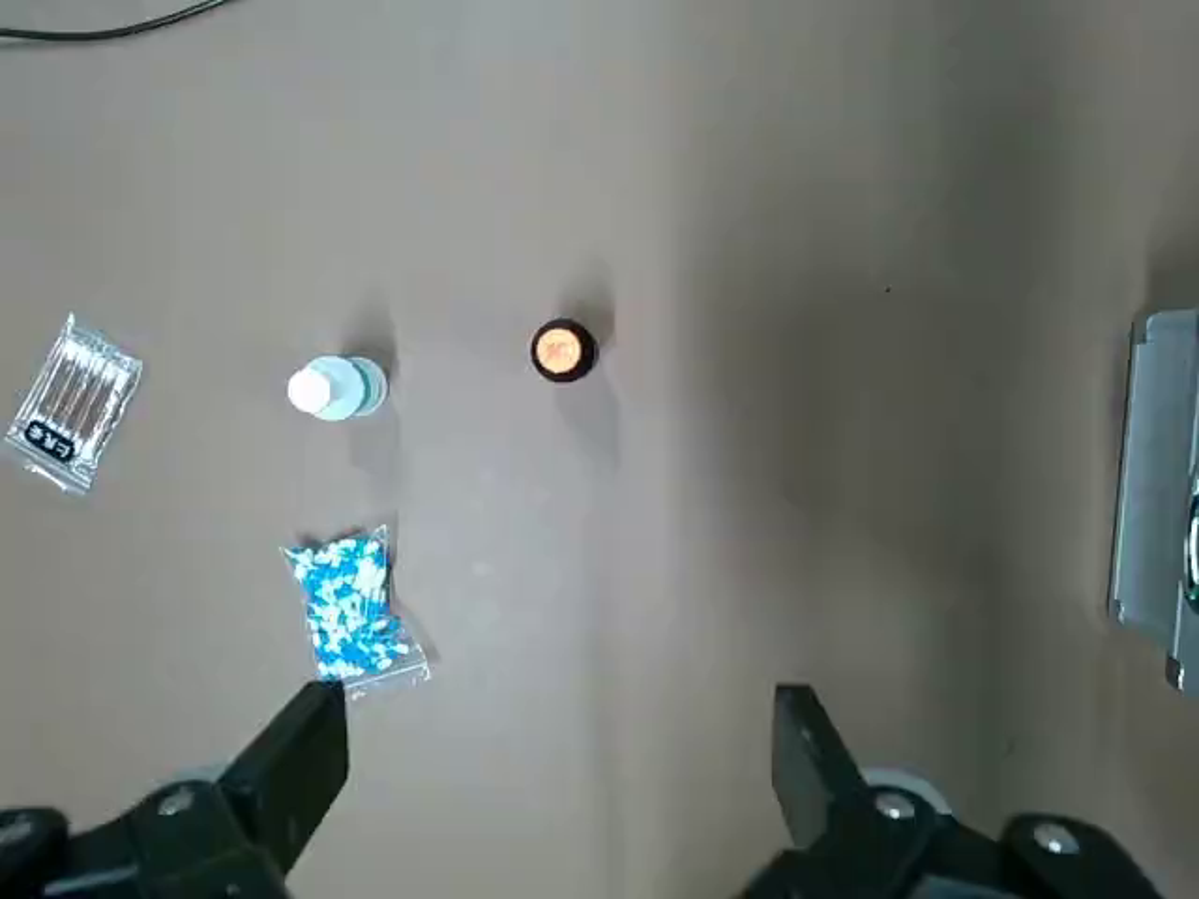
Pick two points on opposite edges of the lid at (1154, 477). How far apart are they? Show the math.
Actual span ≈ 24.5 cm
Endpoints: (1154, 313), (1154, 641)
Span in the image = 641 - 313 = 328 px
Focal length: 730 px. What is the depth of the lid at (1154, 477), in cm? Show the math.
Distance from the camera = focal length * actual span / span in the image = 730 * 24.5 / 328 = 54.5 cm
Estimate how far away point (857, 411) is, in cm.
57.4
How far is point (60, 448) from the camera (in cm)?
59.2
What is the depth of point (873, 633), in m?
0.596
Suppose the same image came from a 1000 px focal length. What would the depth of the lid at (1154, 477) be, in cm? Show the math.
Distance from the camera = focal length * actual span / span in the image = 1000 * 24.5 / 328 = 74.7 cm
